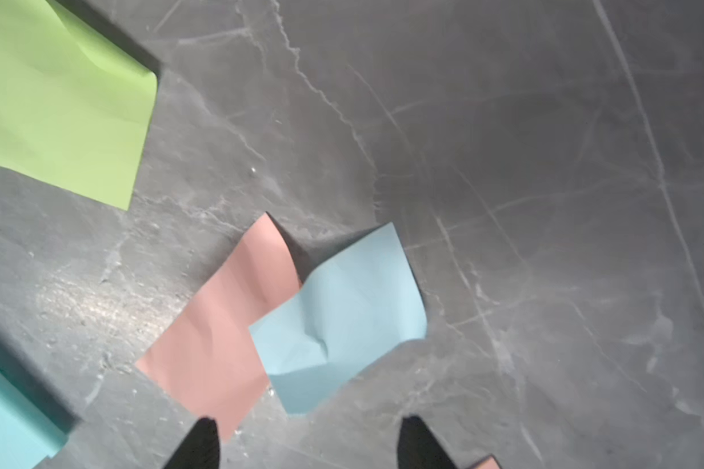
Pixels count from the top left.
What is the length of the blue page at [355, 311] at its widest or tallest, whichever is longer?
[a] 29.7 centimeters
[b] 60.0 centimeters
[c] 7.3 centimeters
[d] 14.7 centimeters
[c]
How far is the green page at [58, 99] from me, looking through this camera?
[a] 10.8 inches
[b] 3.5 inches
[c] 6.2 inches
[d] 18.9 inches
[c]
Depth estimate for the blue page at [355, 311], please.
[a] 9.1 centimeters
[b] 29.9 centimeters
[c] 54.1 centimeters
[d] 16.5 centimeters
[d]
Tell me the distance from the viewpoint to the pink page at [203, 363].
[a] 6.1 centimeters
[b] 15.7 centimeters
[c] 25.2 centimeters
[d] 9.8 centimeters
[b]
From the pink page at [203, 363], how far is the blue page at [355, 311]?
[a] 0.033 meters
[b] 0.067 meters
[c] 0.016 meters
[b]
